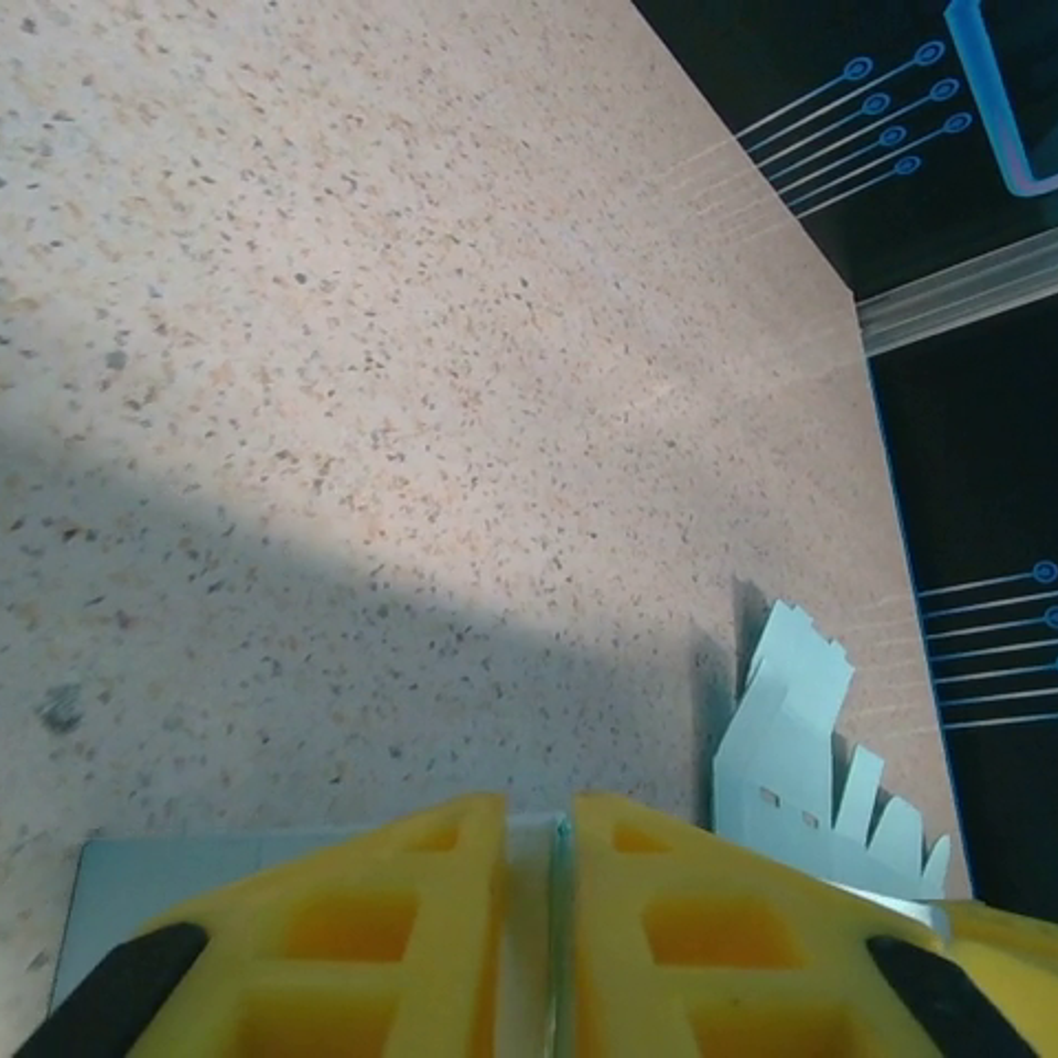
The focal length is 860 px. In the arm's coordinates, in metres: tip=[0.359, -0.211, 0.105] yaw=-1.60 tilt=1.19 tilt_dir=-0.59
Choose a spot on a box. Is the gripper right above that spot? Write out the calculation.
Box: pixel (150, 884)
Where the gripper would land: (86, 865)
Offset right in the picture ~ 0.012 m
Offset up in the picture ~ -0.003 m
Picture right, in the arm's axes = (cos(yaw), sin(yaw)) = (cos(-1.60), sin(-1.60)) = (-0.029, -1.000)
Picture up, in the arm's axes = (-sin(yaw), cos(yaw)) = (1.000, -0.029)
Move = offset right * picture right + offset up * picture up = 0.012 * (-0.029, -1.000) + (-0.003) * (1.000, -0.029) = (-0.003, -0.012) m
New position = tip + move = (0.359, -0.211) + (-0.003, -0.012) = (0.356, -0.223) m
Distance to move = sqrt((-0.003)**2 + (-0.012)**2) = 0.012 m
Lined up (within 0.02 m)? 0.012 < 0.02, so yes
